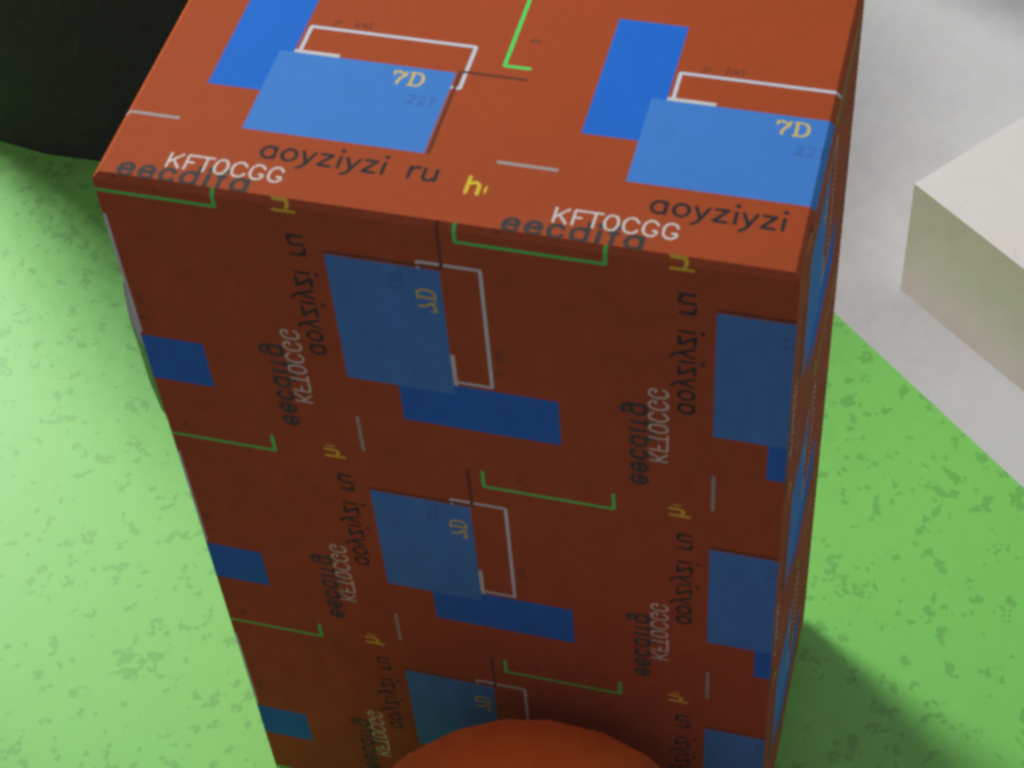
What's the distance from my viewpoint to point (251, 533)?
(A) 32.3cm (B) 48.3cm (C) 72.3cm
A
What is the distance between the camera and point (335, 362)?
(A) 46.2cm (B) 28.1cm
B
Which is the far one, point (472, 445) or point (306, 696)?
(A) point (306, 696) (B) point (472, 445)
A
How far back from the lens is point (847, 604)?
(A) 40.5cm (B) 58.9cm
A
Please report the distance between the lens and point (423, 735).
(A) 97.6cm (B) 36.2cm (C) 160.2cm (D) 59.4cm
B
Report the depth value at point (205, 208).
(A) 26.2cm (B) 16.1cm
A
